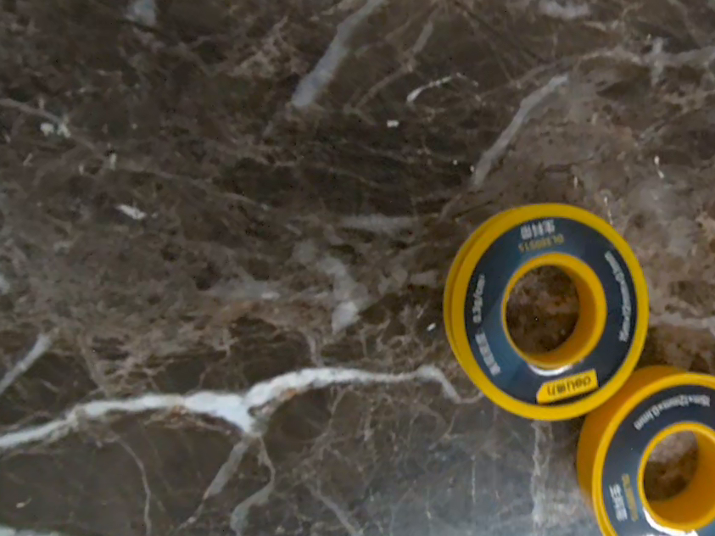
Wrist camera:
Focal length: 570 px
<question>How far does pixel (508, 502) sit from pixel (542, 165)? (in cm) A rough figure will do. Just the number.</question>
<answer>9</answer>
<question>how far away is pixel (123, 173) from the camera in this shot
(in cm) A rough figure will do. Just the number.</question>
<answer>17</answer>
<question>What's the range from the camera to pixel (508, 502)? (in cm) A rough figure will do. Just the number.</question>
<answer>16</answer>
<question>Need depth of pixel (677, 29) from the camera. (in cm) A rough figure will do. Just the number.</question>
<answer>16</answer>
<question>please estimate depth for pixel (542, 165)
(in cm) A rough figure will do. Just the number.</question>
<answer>16</answer>
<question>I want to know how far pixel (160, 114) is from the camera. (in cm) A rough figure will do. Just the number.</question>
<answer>17</answer>
